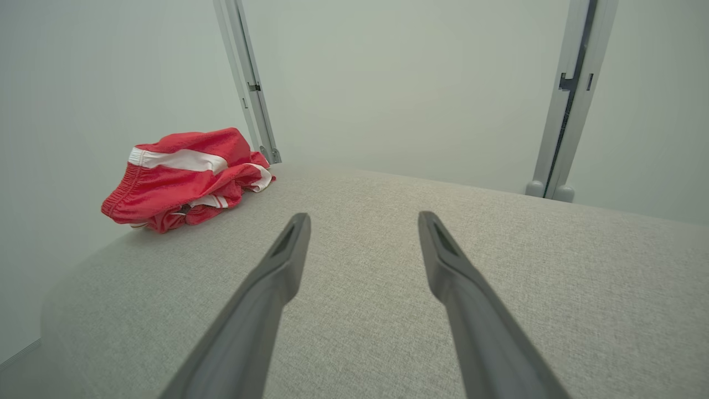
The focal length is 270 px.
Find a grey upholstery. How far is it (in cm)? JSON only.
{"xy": [596, 272], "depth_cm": 26.2}
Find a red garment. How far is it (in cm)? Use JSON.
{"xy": [190, 172], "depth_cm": 42.0}
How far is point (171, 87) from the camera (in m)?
0.765
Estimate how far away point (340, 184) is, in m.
0.496
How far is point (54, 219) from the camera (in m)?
0.605
